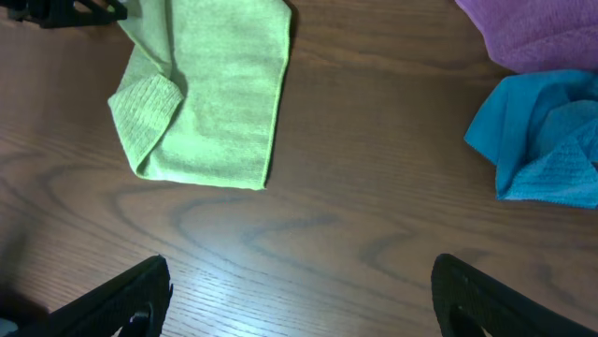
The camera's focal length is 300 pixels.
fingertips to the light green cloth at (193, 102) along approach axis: 321mm
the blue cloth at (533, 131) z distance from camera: 283mm
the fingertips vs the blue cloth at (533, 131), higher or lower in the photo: lower
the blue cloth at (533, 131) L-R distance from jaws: 222mm to the right
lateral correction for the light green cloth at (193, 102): left
